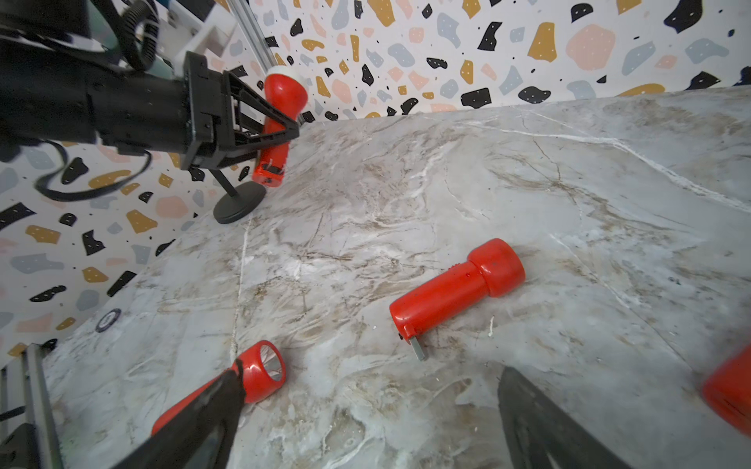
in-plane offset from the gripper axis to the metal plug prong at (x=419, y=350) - right: 4.1 cm, down: 9.8 cm
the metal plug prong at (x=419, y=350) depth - 22.7 cm
